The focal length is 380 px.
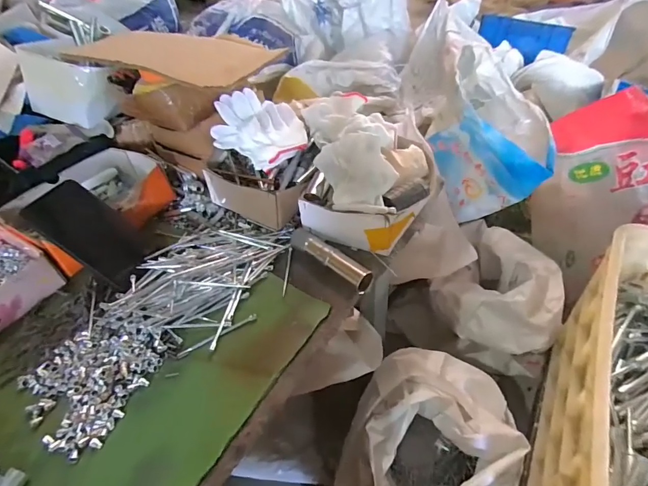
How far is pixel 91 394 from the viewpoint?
0.38 metres

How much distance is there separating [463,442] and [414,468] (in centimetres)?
21.0

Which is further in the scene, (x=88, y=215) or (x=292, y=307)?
(x=88, y=215)

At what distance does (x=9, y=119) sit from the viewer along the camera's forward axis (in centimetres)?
62.2

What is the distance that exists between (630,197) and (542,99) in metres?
0.41

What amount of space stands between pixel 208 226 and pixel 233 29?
1.21 metres

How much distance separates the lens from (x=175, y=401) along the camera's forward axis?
37.1cm

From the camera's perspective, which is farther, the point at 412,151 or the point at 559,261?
the point at 559,261

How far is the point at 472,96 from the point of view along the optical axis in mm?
888

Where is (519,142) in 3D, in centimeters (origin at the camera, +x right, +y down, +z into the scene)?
(40.9, -21.1, 80.8)

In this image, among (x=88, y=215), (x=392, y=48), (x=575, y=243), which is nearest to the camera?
(x=88, y=215)

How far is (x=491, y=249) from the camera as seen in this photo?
0.92 m

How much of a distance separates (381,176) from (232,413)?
0.941 ft

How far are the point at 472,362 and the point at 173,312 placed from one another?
774 mm

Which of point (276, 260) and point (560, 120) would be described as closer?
point (276, 260)

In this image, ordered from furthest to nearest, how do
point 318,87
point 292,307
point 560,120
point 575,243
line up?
1. point 318,87
2. point 575,243
3. point 560,120
4. point 292,307

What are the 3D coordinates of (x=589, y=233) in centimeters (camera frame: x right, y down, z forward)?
(59.7, -2.2, 86.6)

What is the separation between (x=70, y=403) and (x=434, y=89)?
1367 millimetres

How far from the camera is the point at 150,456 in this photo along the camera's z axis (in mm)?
338

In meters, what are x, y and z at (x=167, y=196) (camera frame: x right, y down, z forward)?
(-0.240, -0.071, 0.589)

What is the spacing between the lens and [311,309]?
436mm

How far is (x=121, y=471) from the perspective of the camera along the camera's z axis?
0.33 meters

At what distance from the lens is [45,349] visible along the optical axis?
418 mm
